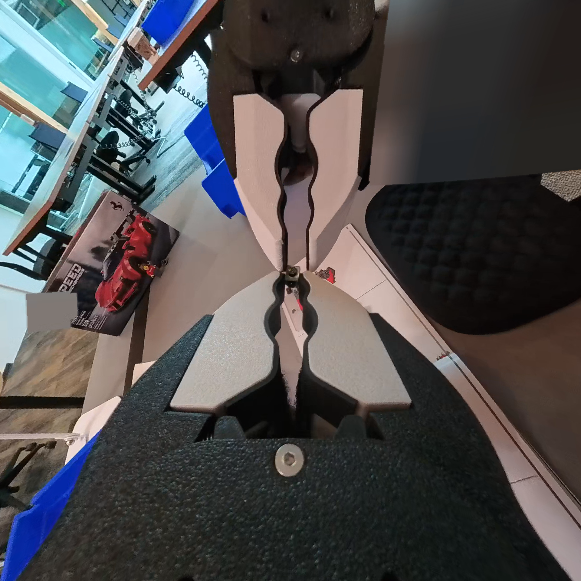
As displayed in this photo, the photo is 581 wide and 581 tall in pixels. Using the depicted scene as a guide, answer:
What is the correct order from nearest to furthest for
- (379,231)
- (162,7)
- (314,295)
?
(314,295) → (379,231) → (162,7)

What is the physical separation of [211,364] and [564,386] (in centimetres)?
22.4

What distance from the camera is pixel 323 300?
0.338 feet

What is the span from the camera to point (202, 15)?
1140 millimetres

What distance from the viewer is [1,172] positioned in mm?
3885

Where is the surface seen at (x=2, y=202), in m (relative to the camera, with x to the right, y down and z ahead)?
(-4.728, -1.439, 4.003)

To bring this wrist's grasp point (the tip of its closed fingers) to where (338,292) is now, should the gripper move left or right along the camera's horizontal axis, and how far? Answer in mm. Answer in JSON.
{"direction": "right", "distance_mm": 21}

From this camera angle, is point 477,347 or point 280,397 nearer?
point 477,347

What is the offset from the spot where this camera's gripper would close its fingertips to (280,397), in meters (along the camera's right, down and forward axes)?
(-0.011, 0.125, 0.122)

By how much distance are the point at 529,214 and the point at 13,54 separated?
22.814 ft

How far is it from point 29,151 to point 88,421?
6258 millimetres

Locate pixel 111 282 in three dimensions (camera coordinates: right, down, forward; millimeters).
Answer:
(-355, -16, 482)

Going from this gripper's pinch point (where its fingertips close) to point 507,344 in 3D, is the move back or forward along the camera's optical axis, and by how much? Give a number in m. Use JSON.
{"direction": "forward", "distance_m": 0.038}

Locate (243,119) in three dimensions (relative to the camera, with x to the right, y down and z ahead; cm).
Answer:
(-2.4, -8.8, 12.6)

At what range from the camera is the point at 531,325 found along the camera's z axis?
17.9 centimetres

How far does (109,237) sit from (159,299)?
0.14m

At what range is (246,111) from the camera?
125mm

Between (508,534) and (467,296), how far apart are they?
18.5 centimetres

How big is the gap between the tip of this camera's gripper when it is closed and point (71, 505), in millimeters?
117

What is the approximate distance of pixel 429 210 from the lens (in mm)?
235

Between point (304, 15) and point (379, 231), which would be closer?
point (304, 15)

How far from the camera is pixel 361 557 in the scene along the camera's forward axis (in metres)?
0.04

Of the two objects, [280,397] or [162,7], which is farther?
[162,7]

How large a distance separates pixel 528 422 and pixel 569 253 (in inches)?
4.71

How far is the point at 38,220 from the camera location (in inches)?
70.58

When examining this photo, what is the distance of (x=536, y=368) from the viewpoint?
0.17 meters

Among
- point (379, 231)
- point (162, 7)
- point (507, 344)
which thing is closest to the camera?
point (507, 344)
